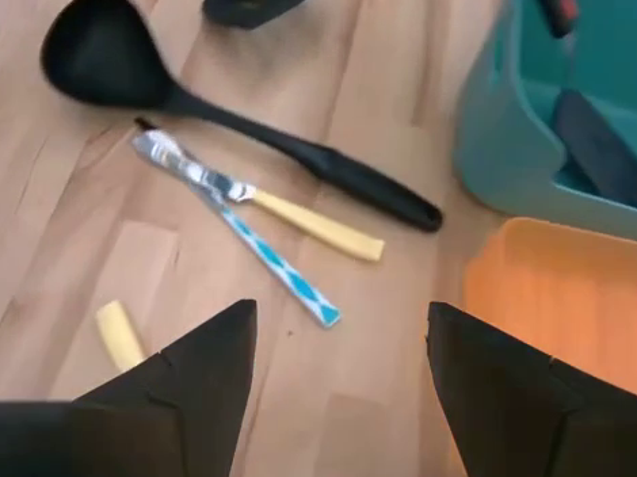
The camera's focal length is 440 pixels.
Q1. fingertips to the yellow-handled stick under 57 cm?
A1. Yes

